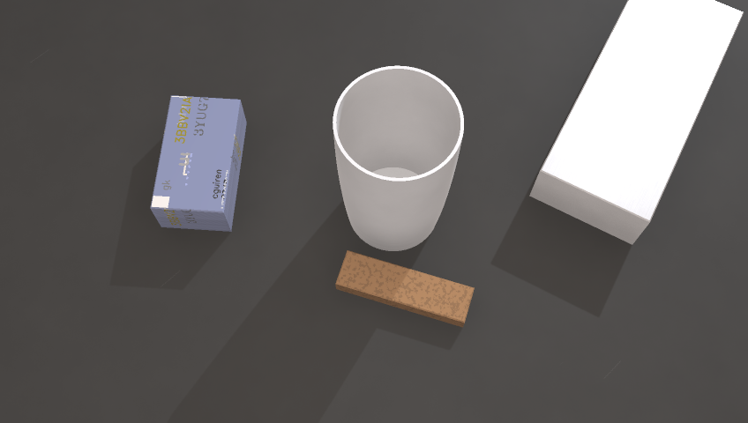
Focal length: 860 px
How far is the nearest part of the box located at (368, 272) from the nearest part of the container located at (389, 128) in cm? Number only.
1.0
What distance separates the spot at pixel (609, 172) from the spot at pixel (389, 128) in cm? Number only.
15.0
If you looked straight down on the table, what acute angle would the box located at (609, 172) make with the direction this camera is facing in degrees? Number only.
28
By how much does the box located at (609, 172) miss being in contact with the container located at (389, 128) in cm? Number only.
6.2
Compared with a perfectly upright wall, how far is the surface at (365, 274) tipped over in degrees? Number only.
90
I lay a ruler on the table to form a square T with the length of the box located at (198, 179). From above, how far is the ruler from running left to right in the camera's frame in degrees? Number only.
3
